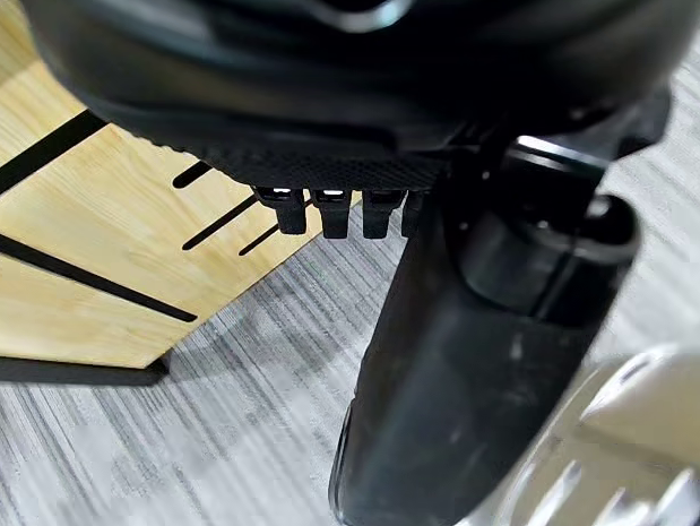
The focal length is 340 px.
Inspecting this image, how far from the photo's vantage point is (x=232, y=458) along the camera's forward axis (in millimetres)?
586

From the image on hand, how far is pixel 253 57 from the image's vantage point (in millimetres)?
44

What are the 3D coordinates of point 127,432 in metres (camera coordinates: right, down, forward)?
(-0.396, 0.303, 0.615)

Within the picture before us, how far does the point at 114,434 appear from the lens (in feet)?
2.021

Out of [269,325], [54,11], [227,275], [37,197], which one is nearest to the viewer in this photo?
[54,11]

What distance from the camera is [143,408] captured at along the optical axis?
24.61 inches

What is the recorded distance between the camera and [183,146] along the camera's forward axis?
0.066 m

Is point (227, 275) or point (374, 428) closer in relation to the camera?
point (374, 428)

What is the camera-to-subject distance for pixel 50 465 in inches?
23.93

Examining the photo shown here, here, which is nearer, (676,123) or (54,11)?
(54,11)

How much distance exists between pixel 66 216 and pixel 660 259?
2.881 feet

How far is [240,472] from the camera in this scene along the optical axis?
1.895ft

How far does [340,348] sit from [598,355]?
0.451 metres

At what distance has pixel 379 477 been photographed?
0.213 feet

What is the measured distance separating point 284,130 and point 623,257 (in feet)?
0.165

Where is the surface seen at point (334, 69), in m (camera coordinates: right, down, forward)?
(-0.002, -0.024, 0.044)

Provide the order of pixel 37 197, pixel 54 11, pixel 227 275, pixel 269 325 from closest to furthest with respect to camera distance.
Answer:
pixel 54 11 → pixel 37 197 → pixel 227 275 → pixel 269 325

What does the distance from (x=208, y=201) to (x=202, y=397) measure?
418 mm

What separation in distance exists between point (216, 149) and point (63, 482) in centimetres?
82.1

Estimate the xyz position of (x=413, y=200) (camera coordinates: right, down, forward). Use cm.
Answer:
(2.3, -2.3, 12.6)

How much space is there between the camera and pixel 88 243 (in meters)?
0.299

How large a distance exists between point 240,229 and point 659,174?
823 millimetres
